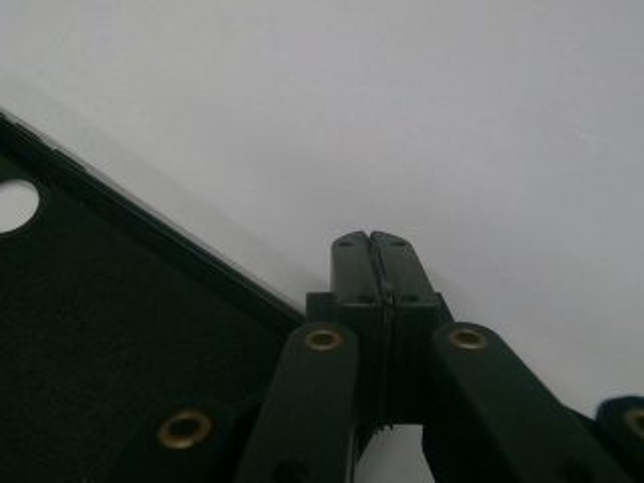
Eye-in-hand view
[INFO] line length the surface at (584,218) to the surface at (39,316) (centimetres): 15.2
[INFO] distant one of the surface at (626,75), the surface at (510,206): surface at (626,75)
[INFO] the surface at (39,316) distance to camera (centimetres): 10.1
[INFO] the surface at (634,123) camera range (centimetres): 15.2
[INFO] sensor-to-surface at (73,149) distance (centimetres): 13.4
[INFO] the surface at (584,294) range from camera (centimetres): 12.3
